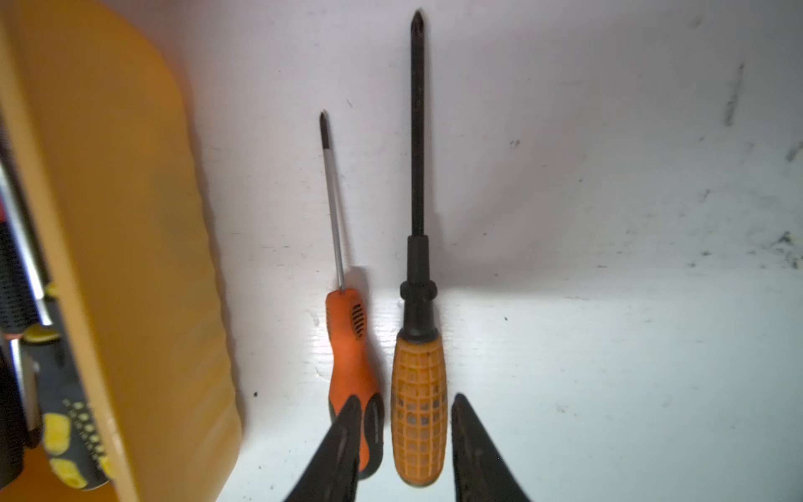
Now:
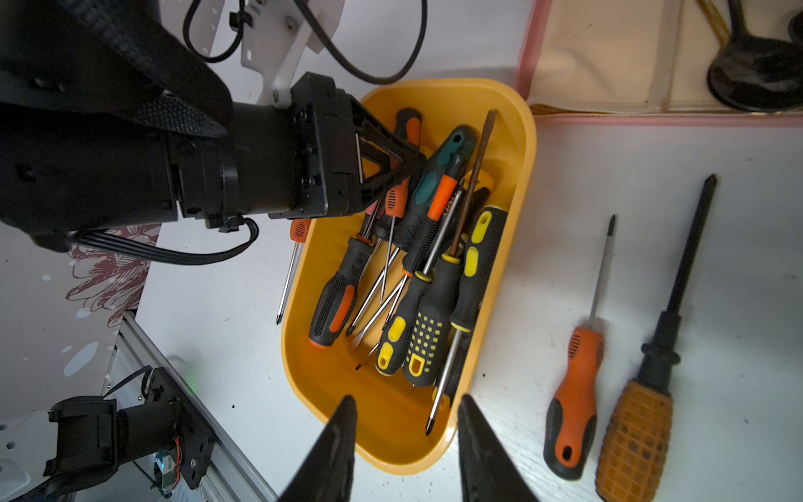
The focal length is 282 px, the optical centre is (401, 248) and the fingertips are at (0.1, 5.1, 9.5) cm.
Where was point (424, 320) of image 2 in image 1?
[78, 409]
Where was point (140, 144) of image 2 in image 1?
out of view
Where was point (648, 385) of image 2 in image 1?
[412, 339]
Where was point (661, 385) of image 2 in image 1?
[423, 333]
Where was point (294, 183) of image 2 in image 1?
out of view
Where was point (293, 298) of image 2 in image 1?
out of view
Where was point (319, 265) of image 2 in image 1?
out of view
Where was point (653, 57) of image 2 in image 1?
out of view
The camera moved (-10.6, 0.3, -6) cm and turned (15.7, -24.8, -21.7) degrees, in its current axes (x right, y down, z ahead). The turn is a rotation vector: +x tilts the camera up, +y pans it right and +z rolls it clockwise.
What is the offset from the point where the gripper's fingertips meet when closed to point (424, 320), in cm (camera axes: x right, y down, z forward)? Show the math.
Match in image 1: (78, 409)
Lens distortion: small
Without the rotation = (78, 409) rotated by (-15.7, 24.8, 21.7) degrees = (217, 358)
Shift in x = 217 − 424 = -207 px
Pixels from centre = 217 − 401 = -184 px
Depth = (focal length × move right − pixels from centre × move ahead) / shift = (282 × (-10.6) − (-184) × (-6)) / (-207) = (-2989.2 − 1104) / (-207) = -4093.2 / (-207) = 19.8 cm
Right of the camera ≈ 1.6 cm
Down from the camera ≈ 4.7 cm
Offset = (right, down, depth) − fingertips = (1.6, 4.7, 19.8) − (0.1, 5.1, 9.5) = (1.5, -0.4, 10.3) cm
Would the fingertips close on that exact spot? no
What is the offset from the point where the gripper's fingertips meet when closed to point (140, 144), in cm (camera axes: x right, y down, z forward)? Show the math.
Match in image 1: out of view, so can't triangulate
Estimated depth ≈ 10.0 cm
Right of the camera ≈ -9.3 cm
Down from the camera ≈ -3.5 cm
Offset = (right, down, depth) − fingertips = (-9.3, -3.5, 10.0) − (0.1, 5.1, 9.5) = (-9.4, -8.6, 0.5) cm
Would the fingertips close on that exact spot? no
